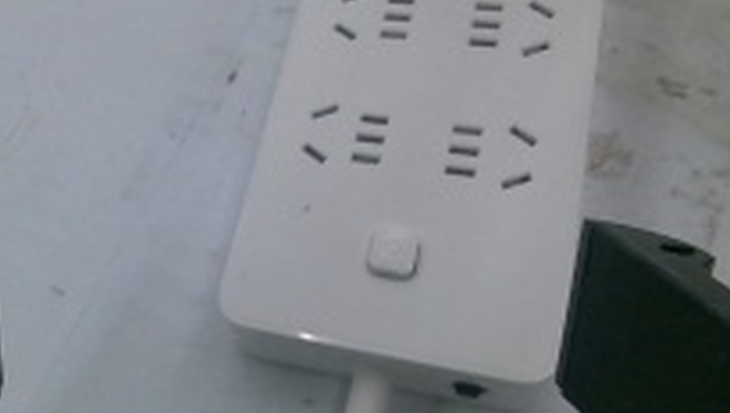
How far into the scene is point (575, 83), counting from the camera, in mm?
226 millimetres
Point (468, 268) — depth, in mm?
203 millimetres
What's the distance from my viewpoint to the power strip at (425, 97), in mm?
226 millimetres
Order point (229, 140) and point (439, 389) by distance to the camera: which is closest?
Point (439, 389)
